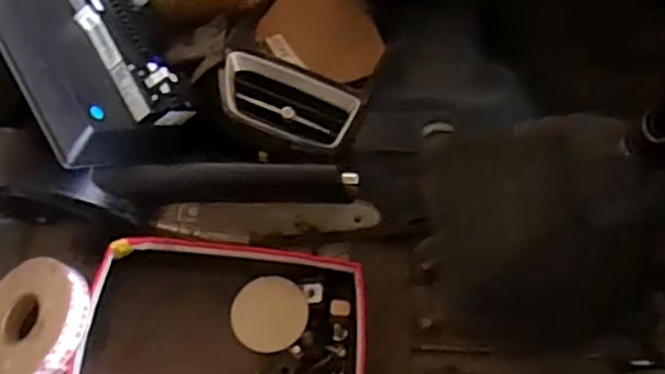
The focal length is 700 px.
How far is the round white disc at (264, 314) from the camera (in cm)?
57.9
